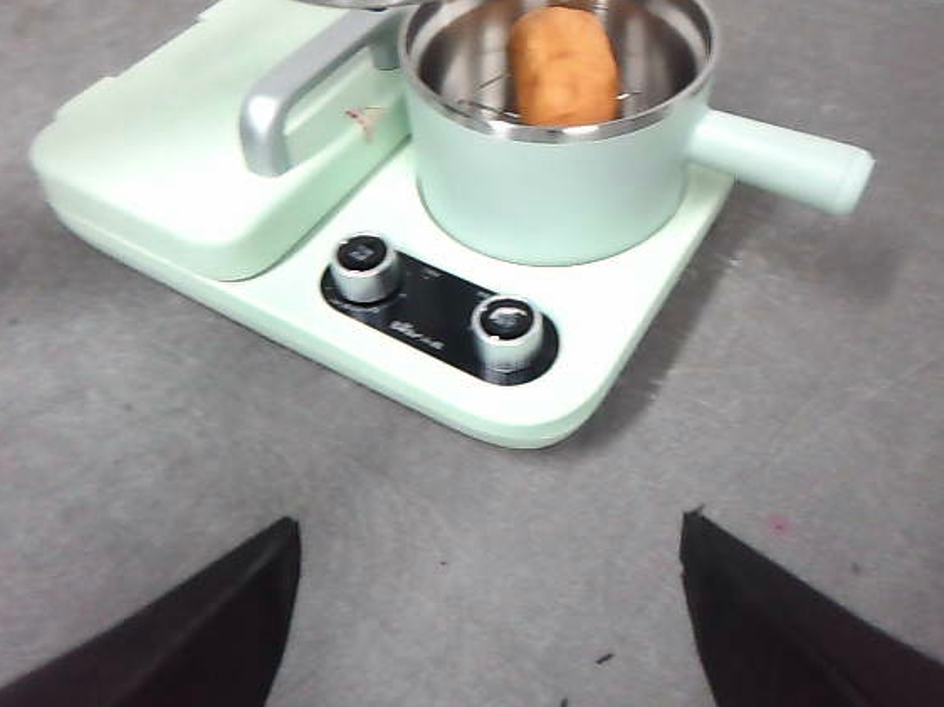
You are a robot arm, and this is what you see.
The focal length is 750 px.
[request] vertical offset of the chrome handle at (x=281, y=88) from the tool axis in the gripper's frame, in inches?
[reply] 2.4 inches up
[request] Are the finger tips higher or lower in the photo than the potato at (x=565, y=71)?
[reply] lower
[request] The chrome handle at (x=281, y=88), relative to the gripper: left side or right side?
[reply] left
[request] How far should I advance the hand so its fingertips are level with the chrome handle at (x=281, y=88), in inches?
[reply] ~11.9 inches
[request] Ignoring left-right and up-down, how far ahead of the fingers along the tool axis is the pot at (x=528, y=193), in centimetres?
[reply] ~26.1 centimetres
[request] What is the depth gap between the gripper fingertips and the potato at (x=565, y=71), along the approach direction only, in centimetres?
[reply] ~28.9 centimetres
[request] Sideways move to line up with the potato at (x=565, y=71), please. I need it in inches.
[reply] 1.5 inches right
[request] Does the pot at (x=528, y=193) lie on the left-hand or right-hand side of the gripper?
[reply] right
